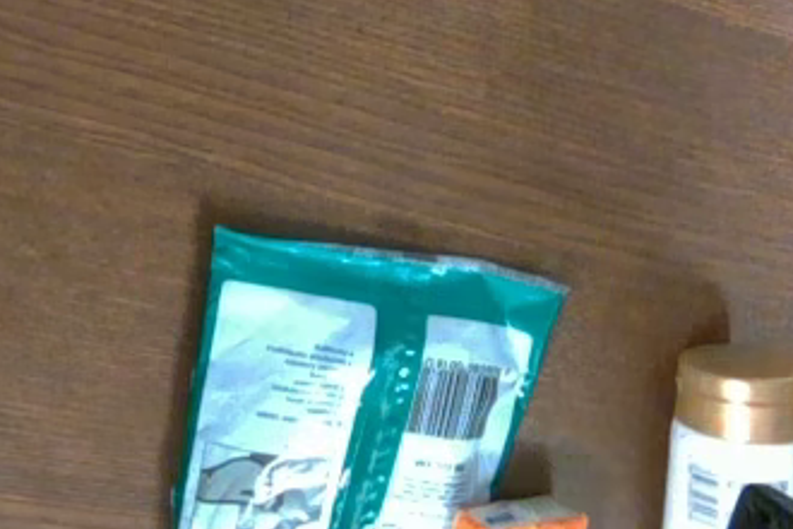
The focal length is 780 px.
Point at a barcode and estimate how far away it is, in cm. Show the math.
Location: (457, 388)
Edges: (448, 438), (460, 362)
Apparent size = sqrt((460 - 448)**2 + (438 - 362)**2) = 77 px
True size ~ 3.1 cm
Depth = focal length * true size / apparent size = 780 * 3.1 / 77 = 31.4 cm
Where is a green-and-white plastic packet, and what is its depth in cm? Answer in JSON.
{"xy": [371, 357], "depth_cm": 29.7}
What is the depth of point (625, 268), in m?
0.325
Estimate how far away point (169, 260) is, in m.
0.300
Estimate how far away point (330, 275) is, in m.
0.294
